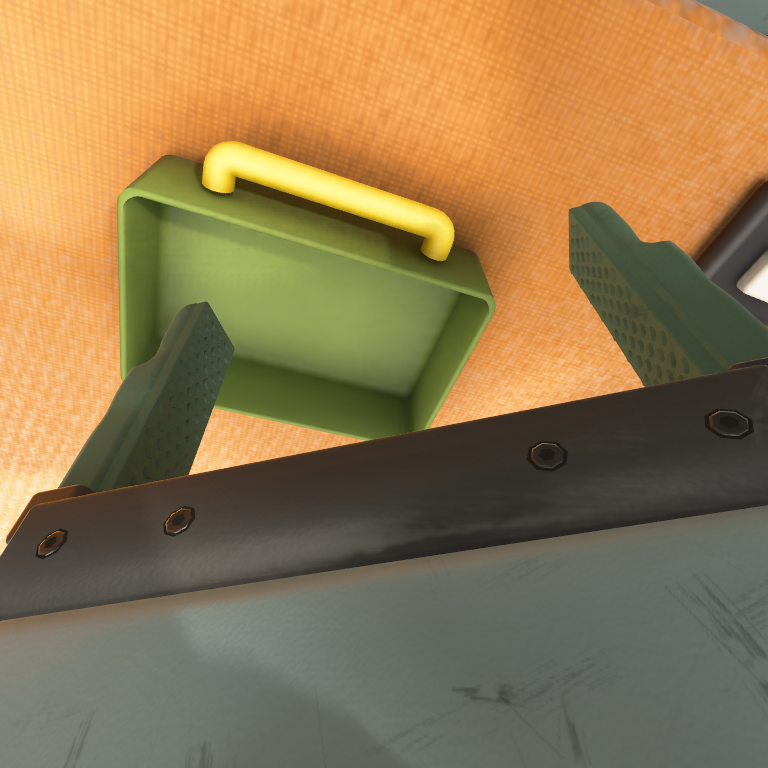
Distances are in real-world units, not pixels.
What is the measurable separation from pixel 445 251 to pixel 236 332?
0.12 m

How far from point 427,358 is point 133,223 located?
15.4 cm

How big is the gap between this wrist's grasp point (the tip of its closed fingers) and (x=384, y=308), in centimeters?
10.1

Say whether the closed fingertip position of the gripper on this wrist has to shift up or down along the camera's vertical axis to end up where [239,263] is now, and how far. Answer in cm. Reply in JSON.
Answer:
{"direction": "up", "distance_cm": 2.7}

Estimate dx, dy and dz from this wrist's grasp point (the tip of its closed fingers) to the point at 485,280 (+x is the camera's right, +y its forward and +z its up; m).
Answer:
(0.044, 0.060, 0.014)

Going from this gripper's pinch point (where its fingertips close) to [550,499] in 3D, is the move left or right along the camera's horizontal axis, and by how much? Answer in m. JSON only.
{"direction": "right", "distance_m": 0.019}

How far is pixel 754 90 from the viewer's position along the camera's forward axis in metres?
0.19

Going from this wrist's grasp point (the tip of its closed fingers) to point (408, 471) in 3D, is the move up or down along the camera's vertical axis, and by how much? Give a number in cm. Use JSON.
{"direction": "down", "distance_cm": 4.2}

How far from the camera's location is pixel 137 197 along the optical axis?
182mm

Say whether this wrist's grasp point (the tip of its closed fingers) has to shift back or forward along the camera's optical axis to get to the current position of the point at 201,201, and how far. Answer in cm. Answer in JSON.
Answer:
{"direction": "forward", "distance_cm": 2.7}

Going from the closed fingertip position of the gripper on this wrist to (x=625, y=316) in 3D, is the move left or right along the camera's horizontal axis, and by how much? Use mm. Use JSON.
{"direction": "right", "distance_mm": 54}

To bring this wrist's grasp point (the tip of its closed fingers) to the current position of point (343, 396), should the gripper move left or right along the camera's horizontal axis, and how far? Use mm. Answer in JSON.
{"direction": "left", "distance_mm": 23}

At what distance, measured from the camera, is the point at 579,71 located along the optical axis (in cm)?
18.6

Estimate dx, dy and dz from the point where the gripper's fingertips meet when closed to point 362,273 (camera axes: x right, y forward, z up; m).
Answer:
(-0.011, 0.087, 0.024)

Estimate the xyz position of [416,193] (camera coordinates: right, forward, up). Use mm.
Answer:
(15, 215, 85)

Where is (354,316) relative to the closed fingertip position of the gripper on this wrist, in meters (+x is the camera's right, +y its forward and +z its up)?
(-0.016, 0.103, 0.005)

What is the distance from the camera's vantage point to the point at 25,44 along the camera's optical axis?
17.7 centimetres

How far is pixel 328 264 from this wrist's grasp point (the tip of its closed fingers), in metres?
0.09

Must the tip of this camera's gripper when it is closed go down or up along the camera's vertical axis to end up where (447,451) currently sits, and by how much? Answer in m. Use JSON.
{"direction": "down", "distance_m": 0.040}

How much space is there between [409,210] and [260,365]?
12.5cm
